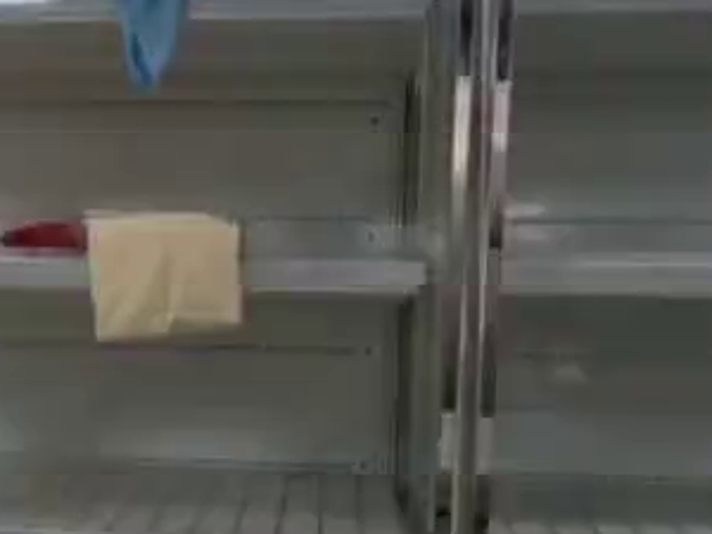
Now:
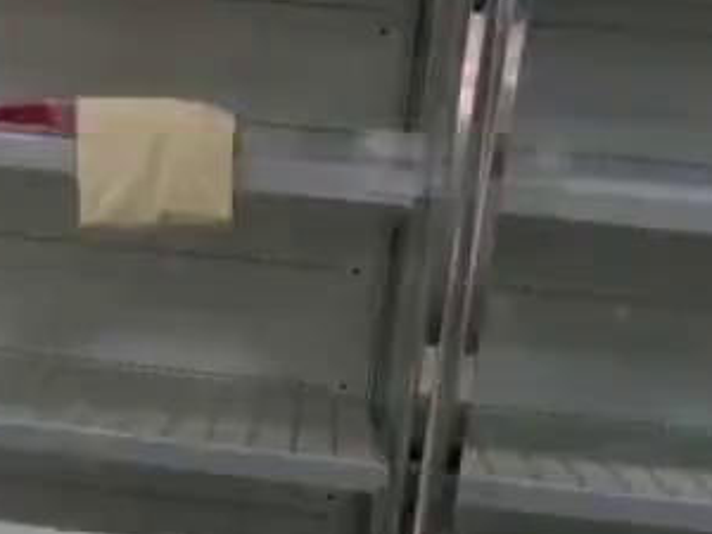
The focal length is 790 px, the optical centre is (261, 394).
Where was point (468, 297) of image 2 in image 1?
[480, 372]
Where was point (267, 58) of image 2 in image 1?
[264, 159]
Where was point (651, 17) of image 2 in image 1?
[629, 90]
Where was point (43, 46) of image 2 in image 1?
[52, 167]
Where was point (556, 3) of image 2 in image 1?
[536, 85]
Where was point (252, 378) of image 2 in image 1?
[275, 466]
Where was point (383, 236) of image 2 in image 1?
[391, 319]
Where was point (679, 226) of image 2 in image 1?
[679, 292]
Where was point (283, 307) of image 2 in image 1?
[300, 394]
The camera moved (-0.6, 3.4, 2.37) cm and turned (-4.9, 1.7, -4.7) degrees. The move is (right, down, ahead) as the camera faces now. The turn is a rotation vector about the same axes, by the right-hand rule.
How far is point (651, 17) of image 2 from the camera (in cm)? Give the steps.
In image 1: (629, 90)
Lens distortion: small
With the camera's turn undone = (629, 90) rotated by (4.9, -1.7, 4.7) degrees = (640, 46)
Shift in y = 46 - 17 = 29 px
Pixels from centre = 46 - 394 = -348 px
Depth = (focal length * move down - pixels from centre * move ahead) / shift = (790 * 3.4 - (-348) * 2.37) / 29 = (2686 - (-824.76)) / 29 = 3510.76 / 29 = 121.1 cm
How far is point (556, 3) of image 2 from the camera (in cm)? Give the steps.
In image 1: (536, 85)
Lens distortion: small
With the camera's turn undone = (536, 85) rotated by (4.9, -1.7, 4.7) degrees = (547, 32)
Shift in y = 32 - 3 = 29 px
Pixels from centre = 32 - 394 = -362 px
Depth = (focal length * move down - pixels from centre * move ahead) / shift = (790 * 3.4 - (-362) * 2.37) / 29 = (2686 - (-857.94)) / 29 = 3543.94 / 29 = 122.2 cm
